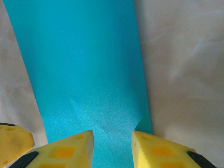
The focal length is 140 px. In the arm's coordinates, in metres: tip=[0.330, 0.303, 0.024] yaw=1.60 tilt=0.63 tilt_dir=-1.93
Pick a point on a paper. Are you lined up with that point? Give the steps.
Paper: at (84, 63)
Spot straight below the gripper: (121, 129)
Error right in the picture ≈ -0.032 m
Error up in the picture ≈ 0.048 m
Picture right, in the arm's axes = (cos(yaw), sin(yaw)) = (cos(1.60), sin(1.60)) = (-0.029, 1.000)
Picture up, in the arm's axes = (-sin(yaw), cos(yaw)) = (-1.000, -0.029)
Move = error right × picture right + error up × picture up = -0.032 × (-0.029, 1.000) + 0.048 × (-1.000, -0.029) = (-0.047, -0.033) m
Target = tip + move = (0.330, 0.303) + (-0.047, -0.033) = (0.283, 0.270) m
Distance to move = √((-0.047)² + (-0.033)²) = 0.057 m
Lined up (within 0.02 m)? 0.057 ≥ 0.02, so no
